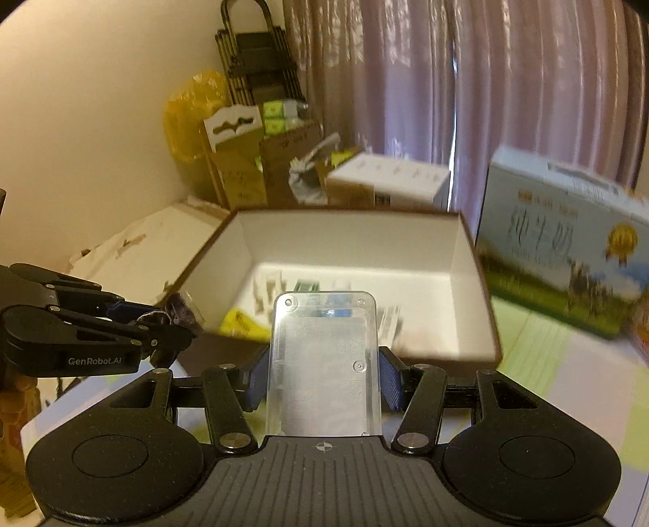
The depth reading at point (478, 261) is 30.5 cm.
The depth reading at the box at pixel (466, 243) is 34.8 cm.
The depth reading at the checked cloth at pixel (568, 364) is 29.5 cm.
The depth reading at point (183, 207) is 144.6 cm.
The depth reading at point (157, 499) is 3.6 cm.
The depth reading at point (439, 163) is 128.4 cm.
